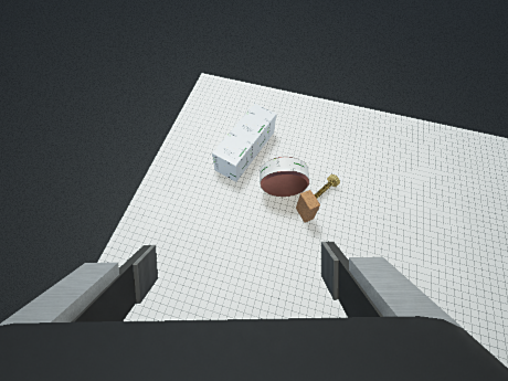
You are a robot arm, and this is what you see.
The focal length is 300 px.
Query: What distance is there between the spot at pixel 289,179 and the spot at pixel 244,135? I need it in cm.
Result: 12 cm
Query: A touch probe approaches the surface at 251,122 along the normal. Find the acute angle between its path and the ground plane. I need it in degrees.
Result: 90°
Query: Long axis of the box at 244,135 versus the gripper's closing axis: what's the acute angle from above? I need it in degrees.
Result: 57°
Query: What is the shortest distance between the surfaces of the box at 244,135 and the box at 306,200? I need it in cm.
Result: 12 cm
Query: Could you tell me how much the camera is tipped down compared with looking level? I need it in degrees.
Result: 61°
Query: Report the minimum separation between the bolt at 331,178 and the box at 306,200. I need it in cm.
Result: 1 cm
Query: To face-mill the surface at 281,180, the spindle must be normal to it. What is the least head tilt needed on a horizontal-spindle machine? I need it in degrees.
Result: 1°
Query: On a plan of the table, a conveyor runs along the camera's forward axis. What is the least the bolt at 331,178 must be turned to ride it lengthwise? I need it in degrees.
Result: 45°
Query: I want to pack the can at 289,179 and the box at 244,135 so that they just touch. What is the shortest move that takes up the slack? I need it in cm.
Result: 4 cm
